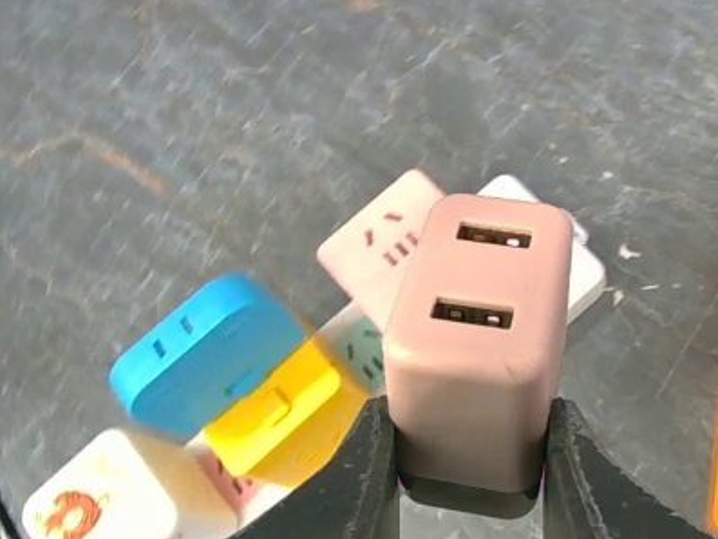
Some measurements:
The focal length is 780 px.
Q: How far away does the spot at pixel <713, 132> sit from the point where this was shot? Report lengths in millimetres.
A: 405
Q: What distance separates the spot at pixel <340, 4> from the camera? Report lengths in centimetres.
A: 50.6
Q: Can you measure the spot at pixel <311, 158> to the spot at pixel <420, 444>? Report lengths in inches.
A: 14.2
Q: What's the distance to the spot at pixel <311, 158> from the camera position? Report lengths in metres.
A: 0.473
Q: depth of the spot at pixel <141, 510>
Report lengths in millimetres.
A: 331
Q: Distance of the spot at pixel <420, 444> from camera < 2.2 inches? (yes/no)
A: No.
